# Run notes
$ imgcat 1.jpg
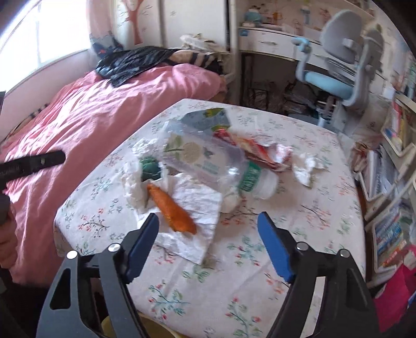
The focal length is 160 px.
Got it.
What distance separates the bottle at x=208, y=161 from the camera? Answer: 198 millimeters
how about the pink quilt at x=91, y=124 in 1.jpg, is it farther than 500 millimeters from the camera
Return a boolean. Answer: false
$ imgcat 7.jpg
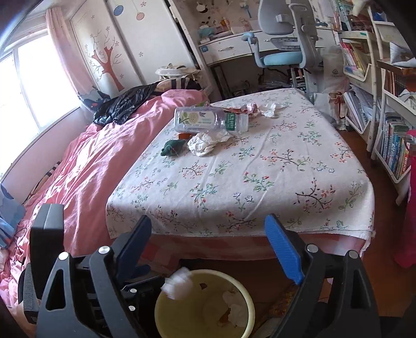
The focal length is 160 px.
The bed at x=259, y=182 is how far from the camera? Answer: 210 millimeters
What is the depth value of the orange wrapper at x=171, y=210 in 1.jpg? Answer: 182 millimeters
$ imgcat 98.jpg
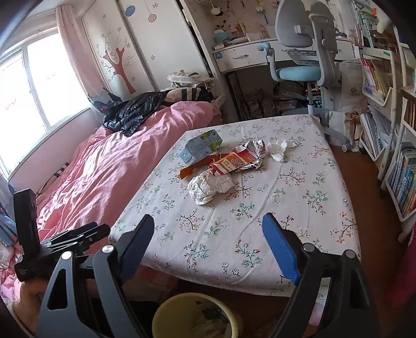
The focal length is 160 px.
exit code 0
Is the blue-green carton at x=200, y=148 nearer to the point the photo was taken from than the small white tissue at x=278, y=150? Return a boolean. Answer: false
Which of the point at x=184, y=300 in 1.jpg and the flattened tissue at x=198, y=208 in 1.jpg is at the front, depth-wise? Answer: the point at x=184, y=300 in 1.jpg
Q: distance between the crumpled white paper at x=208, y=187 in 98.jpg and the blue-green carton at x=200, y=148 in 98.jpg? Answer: 140 millimeters
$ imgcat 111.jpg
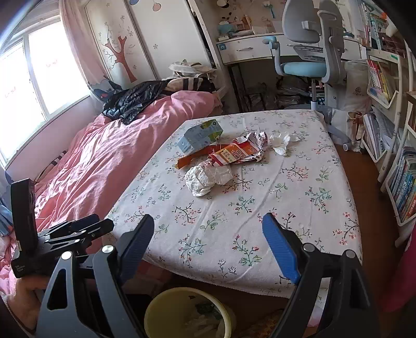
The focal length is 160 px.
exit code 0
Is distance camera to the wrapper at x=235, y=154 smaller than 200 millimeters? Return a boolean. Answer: false
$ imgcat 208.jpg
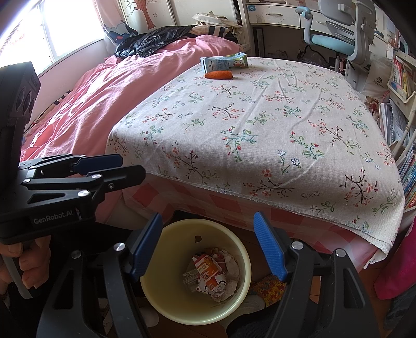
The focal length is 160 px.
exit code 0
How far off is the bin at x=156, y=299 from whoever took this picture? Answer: 230 millimeters
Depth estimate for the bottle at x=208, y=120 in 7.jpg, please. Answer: 320 millimeters
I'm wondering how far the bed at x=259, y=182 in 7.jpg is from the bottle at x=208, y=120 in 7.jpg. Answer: 180 millimeters
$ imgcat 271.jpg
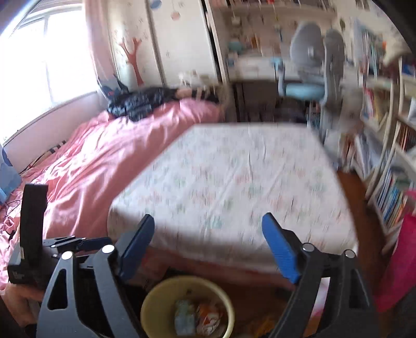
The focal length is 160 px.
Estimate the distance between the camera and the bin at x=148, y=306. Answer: 276 millimeters
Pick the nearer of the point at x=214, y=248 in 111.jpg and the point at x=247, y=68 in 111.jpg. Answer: the point at x=214, y=248 in 111.jpg
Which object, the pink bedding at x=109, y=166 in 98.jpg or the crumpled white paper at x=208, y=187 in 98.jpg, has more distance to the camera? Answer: the pink bedding
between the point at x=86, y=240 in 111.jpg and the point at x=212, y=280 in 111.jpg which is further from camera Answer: the point at x=212, y=280 in 111.jpg
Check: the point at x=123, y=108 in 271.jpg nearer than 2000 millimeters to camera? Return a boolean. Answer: true
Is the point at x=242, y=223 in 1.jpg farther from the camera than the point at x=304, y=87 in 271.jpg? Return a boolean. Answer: false
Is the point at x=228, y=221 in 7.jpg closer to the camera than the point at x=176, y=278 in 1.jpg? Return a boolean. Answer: false
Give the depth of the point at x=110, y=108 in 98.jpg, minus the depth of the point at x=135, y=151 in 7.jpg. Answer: 753 millimeters
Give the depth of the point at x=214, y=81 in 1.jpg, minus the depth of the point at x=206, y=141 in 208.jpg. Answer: 469 millimeters
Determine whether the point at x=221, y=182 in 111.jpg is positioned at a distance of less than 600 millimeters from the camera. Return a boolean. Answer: true
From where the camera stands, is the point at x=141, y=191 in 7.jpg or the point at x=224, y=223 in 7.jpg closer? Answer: the point at x=224, y=223 in 7.jpg
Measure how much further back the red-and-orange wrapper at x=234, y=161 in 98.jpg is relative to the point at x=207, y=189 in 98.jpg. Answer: 50 millimeters
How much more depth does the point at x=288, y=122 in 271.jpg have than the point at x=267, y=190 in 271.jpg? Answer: 1154 millimeters
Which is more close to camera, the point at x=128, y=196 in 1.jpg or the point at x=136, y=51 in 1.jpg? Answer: the point at x=128, y=196 in 1.jpg
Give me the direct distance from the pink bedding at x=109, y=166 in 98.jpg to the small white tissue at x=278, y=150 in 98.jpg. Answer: 540 millimeters
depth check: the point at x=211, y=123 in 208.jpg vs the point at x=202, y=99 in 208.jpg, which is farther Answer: the point at x=202, y=99 in 208.jpg
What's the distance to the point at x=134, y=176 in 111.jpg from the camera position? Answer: 433 millimeters
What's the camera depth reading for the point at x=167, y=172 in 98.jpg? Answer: 459 millimeters
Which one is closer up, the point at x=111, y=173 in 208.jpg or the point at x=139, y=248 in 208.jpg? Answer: the point at x=139, y=248 in 208.jpg
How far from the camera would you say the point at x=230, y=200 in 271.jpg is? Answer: 299 millimeters
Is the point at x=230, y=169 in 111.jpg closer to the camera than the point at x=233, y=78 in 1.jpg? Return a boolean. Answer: true
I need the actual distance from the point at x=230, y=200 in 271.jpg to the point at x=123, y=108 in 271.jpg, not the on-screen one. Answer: 1218 millimeters
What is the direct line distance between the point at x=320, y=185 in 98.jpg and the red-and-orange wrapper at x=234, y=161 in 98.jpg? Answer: 193 millimeters
